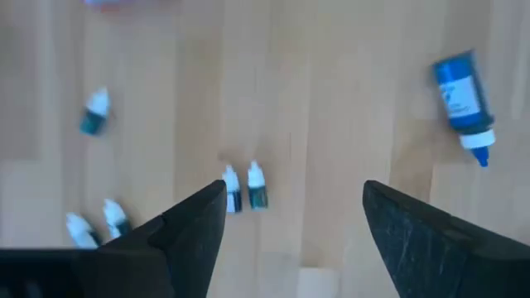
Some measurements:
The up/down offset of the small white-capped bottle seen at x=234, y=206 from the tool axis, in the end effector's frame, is 3.8 in down.
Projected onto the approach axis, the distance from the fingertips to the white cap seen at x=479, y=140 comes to 6.2 in.
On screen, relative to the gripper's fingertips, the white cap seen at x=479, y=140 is higher.
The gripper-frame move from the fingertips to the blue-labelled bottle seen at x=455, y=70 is 6.9 in to the right, 1.4 in up and 6.8 in forward.
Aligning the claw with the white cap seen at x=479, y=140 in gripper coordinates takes 8.0 in to the right and 1.2 in down.
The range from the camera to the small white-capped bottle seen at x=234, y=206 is 10.9 in.
